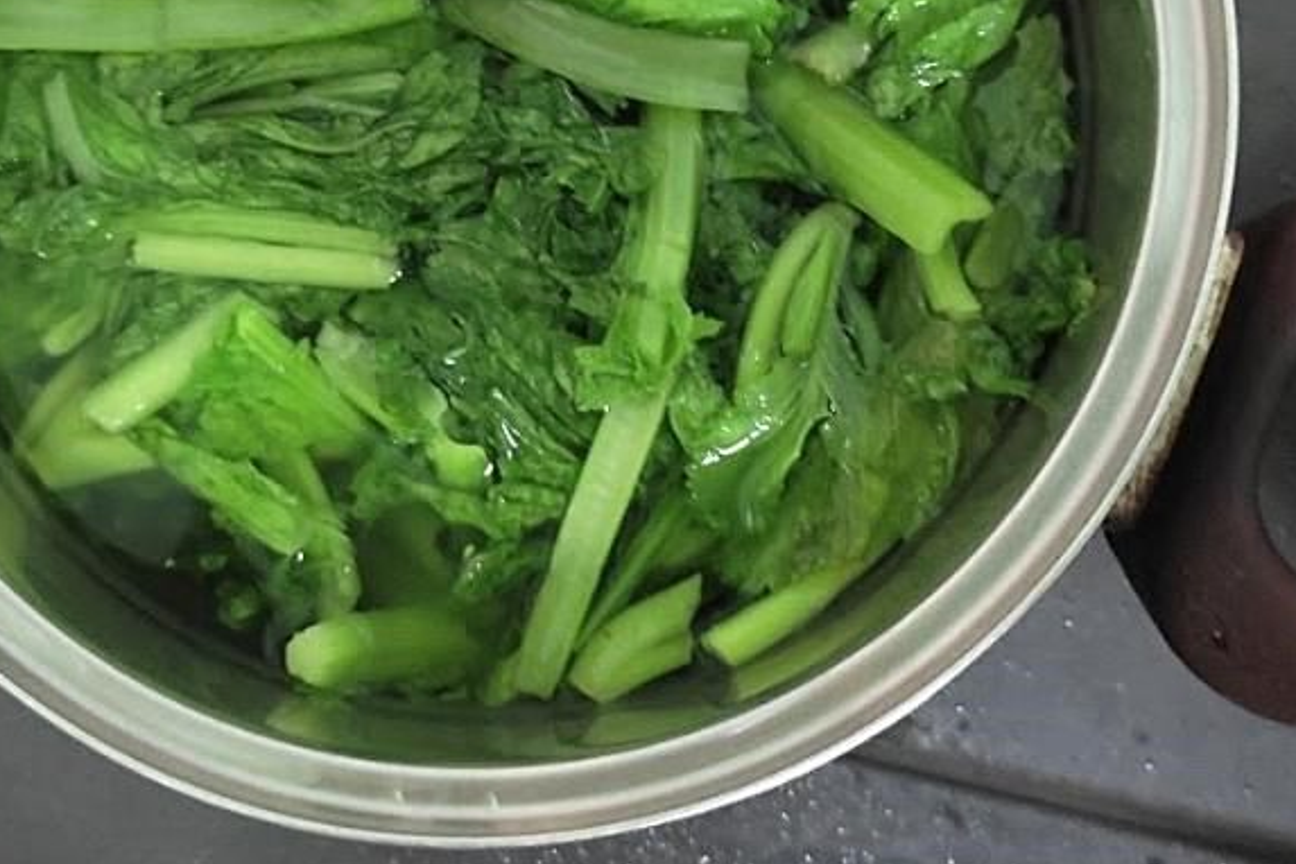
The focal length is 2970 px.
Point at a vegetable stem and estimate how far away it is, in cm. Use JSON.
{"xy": [623, 419], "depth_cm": 44.9}
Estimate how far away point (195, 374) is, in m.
0.46
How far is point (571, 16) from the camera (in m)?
0.46
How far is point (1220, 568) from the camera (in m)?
0.43
